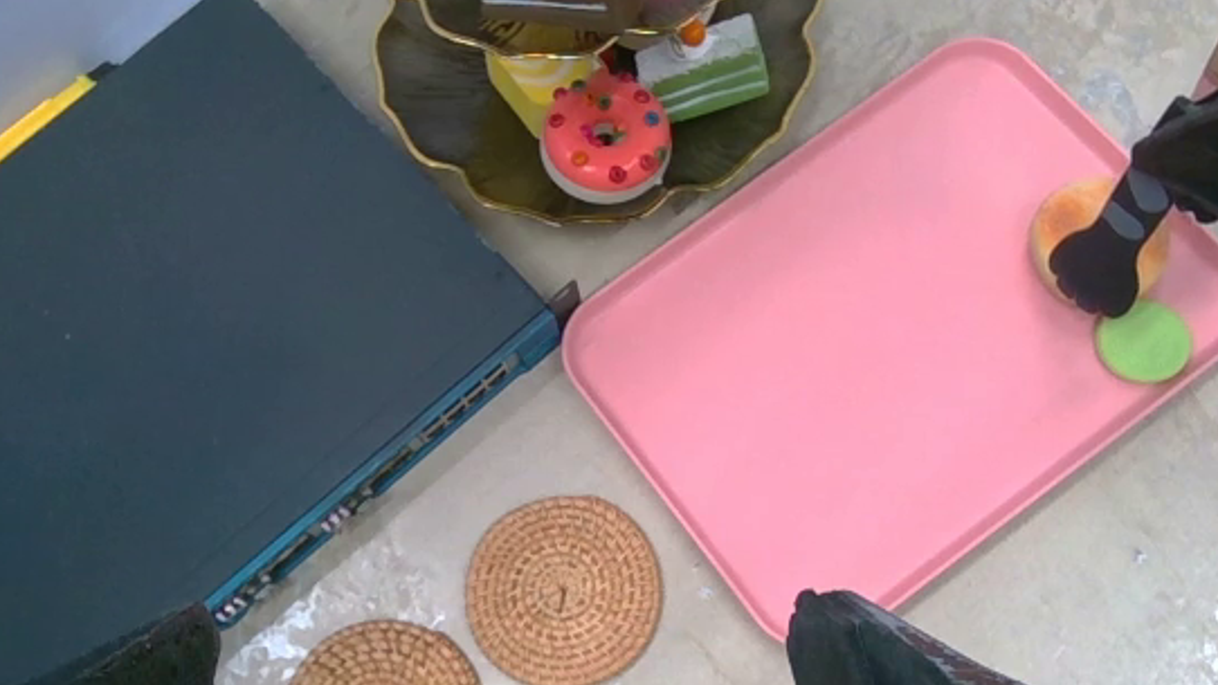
Is the red donut wider than a width of 100 millimetres?
=> No.
From the camera's view, to reach the small tan macaron, which way must the pink tray at (850,421) travel horizontally?
=> Right.
To reach the small tan macaron in this image, which way should the pink tray at (850,421) go vertically?
=> Up.
Relative to the small tan macaron at (1068,212), how far left/right, up/down and forward/back is the red donut at (605,129), using the camera's directions? [millimetres]
=> 232 millimetres to the left / 46 millimetres up / 16 millimetres forward.
